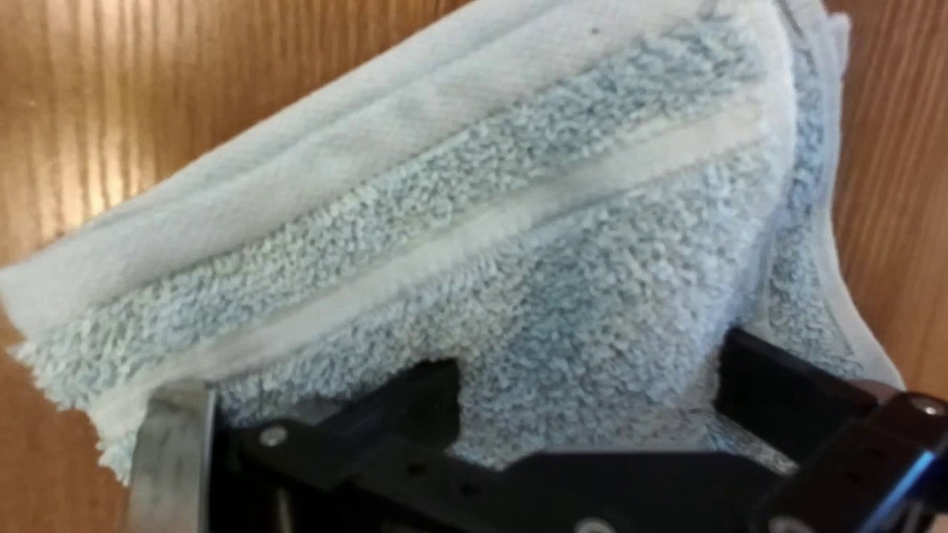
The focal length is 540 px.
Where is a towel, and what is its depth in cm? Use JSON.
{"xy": [563, 296], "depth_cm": 12.3}
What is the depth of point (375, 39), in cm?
11.5
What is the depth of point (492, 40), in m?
0.110
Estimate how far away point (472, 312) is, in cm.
12.2
